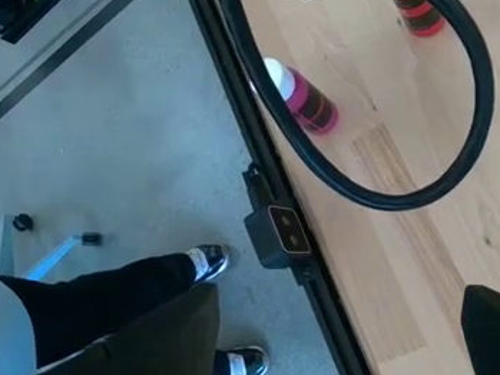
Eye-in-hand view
### Does the ray from the fingers go within 50 millimeters of the small red paint pot at (423, 19)?
No.

### gripper pushed 500 millimeters where it points... still short of the small red paint pot at (423, 19)?
No.

